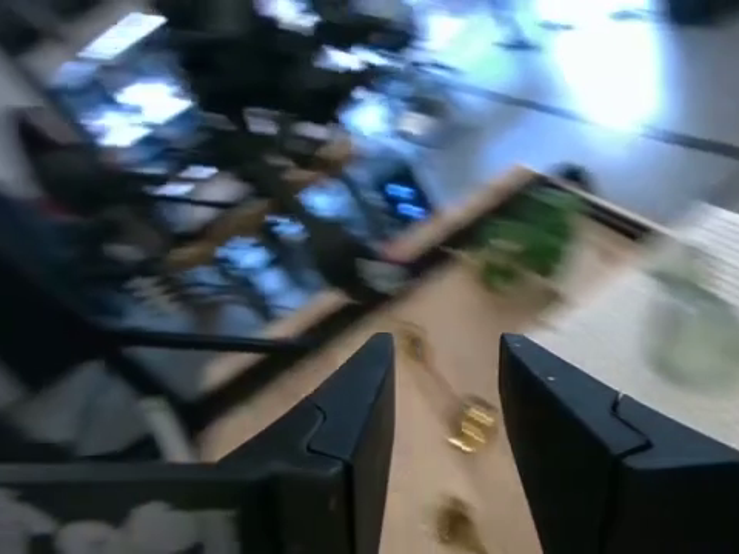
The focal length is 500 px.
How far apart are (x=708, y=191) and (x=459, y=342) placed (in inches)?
65.88

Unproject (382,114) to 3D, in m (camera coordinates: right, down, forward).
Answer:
(0.105, -1.226, 3.767)

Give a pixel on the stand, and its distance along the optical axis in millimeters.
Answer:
(445, 414), 606 millimeters

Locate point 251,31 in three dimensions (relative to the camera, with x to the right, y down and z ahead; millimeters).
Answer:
(-101, -212, 436)

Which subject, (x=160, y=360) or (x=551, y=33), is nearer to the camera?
(x=160, y=360)

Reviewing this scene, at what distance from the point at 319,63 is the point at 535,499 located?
43.0cm

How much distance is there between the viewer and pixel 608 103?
2716 mm

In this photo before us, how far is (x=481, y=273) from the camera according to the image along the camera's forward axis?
25.91 inches

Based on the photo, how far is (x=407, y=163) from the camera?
240.4 cm

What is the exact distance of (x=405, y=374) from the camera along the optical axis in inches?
27.66

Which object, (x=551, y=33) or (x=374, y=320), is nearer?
(x=374, y=320)

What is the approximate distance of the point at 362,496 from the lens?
64 millimetres

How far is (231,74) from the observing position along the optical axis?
46.3 cm

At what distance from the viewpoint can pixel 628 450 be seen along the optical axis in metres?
0.058

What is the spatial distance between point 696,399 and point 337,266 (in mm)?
587

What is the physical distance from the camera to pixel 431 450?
57.8cm

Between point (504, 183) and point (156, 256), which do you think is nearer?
point (504, 183)

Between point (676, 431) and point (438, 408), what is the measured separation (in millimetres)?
580
